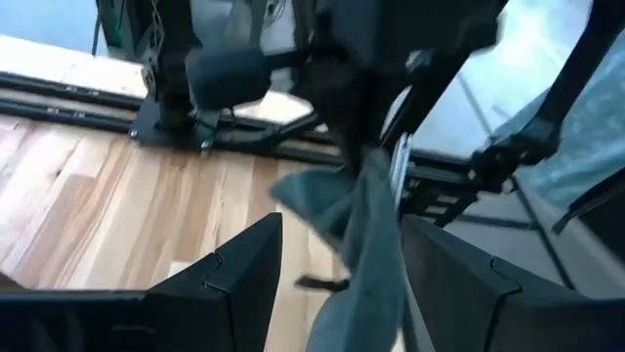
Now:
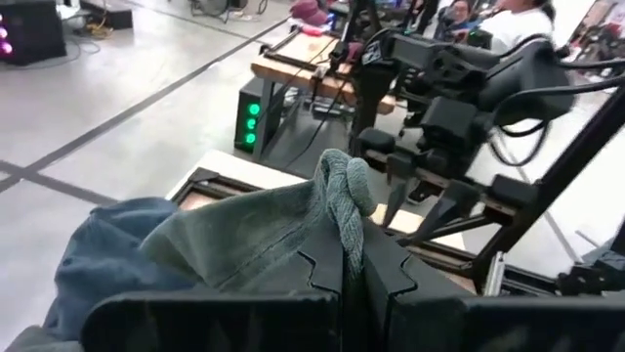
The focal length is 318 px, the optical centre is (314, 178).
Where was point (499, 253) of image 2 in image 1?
[403, 137]
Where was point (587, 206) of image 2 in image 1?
[504, 81]
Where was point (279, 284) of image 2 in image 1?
on the gripper
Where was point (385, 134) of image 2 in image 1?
moved
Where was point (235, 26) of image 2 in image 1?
out of view
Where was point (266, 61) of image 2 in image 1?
out of view
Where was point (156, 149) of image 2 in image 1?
out of view
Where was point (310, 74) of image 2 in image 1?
out of view
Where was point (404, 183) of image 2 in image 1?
moved
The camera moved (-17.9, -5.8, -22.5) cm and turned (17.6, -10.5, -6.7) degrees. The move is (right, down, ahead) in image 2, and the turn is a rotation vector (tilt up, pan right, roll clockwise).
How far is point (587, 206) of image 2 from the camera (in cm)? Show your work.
In image 1: (504, 81)
Lens distortion: small
Without the rotation = (504, 81) rotated by (-17.6, 10.5, 6.7) degrees = (590, 204)
Parallax in x = 590 - 587 = 3 px, too small to triangulate
Estimated depth ≈ 302.2 cm
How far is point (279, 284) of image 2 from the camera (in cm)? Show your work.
In image 1: it moves with the camera, so can't triangulate
Estimated depth ≈ 6.1 cm
